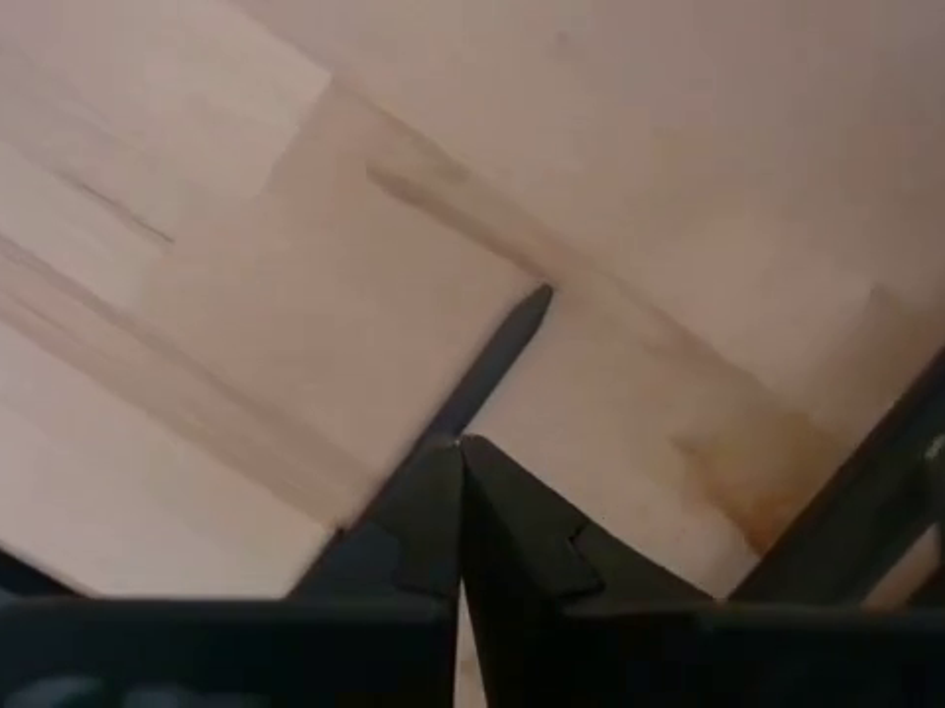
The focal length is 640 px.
### Is the dark pen at (x=495, y=358) beyond where the jaws end up after a 4.1 cm advance along their pointing direction?
A: Yes B: No
A

### From the wrist camera, does the dark pen at (x=495, y=358) show up left or right of the gripper?
A: left B: right
B

